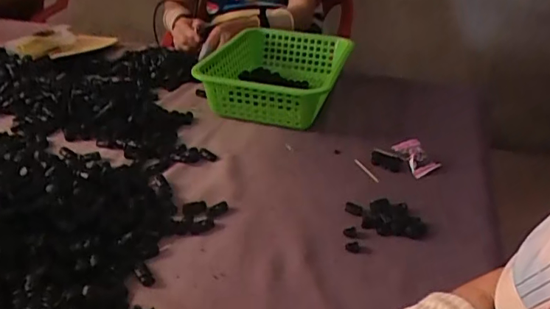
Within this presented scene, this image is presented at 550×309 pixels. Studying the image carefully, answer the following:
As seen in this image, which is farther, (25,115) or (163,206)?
(25,115)

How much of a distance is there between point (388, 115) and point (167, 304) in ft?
1.905

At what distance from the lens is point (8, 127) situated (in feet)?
2.419

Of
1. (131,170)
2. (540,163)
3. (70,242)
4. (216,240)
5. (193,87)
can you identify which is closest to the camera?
(70,242)

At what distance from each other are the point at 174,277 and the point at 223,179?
0.565ft

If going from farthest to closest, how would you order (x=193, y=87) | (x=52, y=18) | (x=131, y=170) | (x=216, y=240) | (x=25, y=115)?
(x=52, y=18)
(x=193, y=87)
(x=25, y=115)
(x=131, y=170)
(x=216, y=240)

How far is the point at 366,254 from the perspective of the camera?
535 millimetres

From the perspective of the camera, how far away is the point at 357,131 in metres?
0.817

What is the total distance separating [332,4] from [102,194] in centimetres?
100.9

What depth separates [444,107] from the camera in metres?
1.002

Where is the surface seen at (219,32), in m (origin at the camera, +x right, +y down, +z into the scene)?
(-0.105, -0.231, 0.933)

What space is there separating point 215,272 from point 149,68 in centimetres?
54.2

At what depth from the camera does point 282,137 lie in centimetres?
74.7

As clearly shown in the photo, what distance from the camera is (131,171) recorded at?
0.621 m

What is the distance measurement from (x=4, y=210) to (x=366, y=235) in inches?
14.61

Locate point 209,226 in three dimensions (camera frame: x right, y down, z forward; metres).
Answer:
(-0.075, 0.082, 0.561)

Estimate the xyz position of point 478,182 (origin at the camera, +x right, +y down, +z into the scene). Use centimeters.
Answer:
(27.2, 3.8, 66.4)

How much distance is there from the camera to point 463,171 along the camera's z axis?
2.256ft

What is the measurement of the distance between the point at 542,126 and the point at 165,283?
4.573ft

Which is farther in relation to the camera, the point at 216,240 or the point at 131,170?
the point at 131,170

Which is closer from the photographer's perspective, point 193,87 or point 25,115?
point 25,115

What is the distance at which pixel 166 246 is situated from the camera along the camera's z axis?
527 mm

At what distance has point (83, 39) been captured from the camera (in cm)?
106.9
